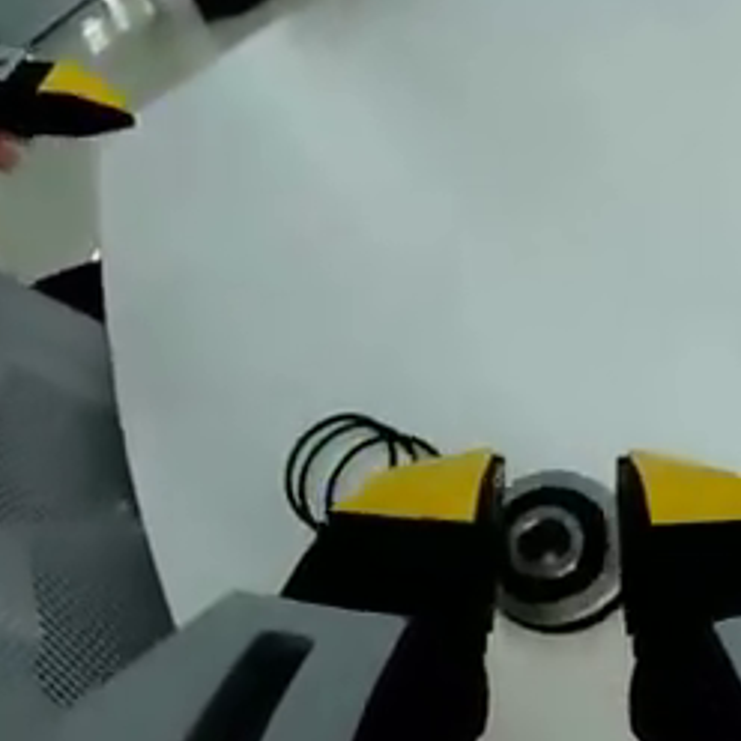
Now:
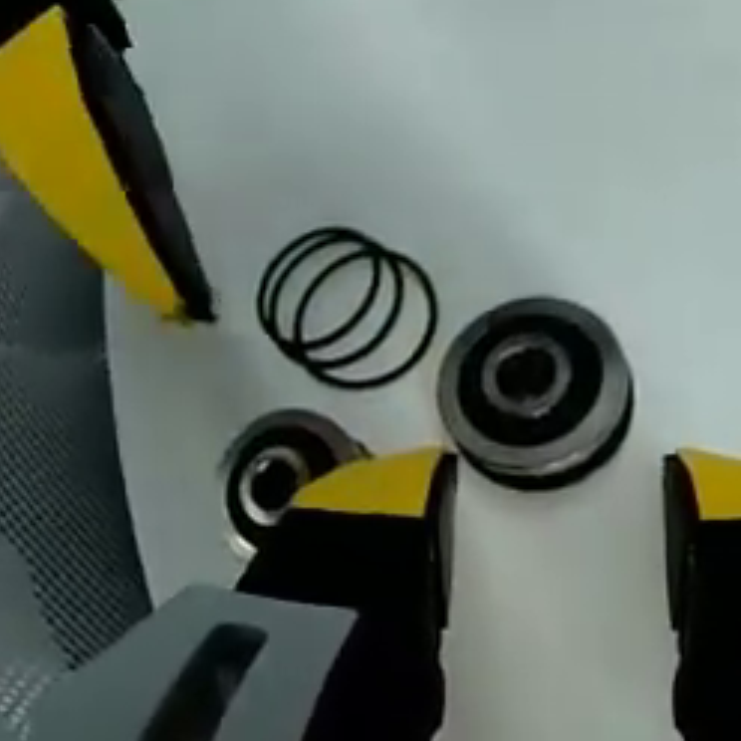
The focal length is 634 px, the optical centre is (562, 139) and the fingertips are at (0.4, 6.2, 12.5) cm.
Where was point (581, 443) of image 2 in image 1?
[594, 596]
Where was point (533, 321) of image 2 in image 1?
[548, 493]
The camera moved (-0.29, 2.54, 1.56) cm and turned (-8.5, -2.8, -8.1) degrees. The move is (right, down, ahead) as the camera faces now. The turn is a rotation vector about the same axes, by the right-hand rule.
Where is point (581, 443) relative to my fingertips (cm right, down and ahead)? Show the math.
Same point in image 1: (594, 596)
Lens distortion: too large to triangulate
Depth ≈ 11.9 cm
Right of the camera ≈ 0.4 cm
Down from the camera ≈ 6.2 cm
From the fingertips = (right, down, depth) - fingertips = (0.4, 6.2, 11.9) - (0.4, 6.2, 12.5) = (0.0, 0.0, -0.6) cm
Between the fingers? yes
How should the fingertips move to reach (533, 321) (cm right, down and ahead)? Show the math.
Same point in image 1: (548, 493)
Lens distortion: too large to triangulate
Depth ≈ 13.8 cm
Right of the camera ≈ -0.7 cm
Down from the camera ≈ 4.1 cm
From the fingertips = (right, down, depth) - fingertips = (-0.7, 4.1, 13.8) - (0.4, 6.2, 12.5) = (-1.1, -2.1, 1.3) cm
Between the fingers? no
